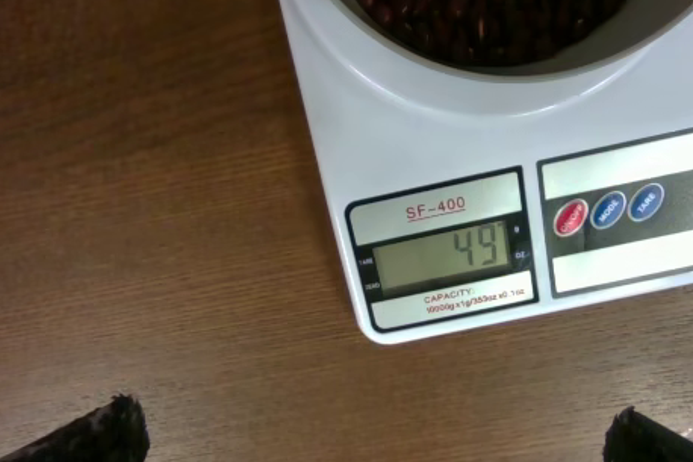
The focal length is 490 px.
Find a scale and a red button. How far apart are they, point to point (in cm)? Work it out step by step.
Scale: pixel (530, 184), depth: about 18.5 cm
Red button: pixel (574, 212), depth: about 18.8 cm
Difference across the image: about 2.1 cm
Depth difference = 18.8 - 18.5 = 0.3 cm
Distance = sqrt(difference across the image^2 + depth difference^2) = sqrt(2.1^2 + 0.3^2) = 2.1 cm
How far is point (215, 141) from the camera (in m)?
0.206
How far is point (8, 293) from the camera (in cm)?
22.0
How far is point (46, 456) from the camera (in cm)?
6.9
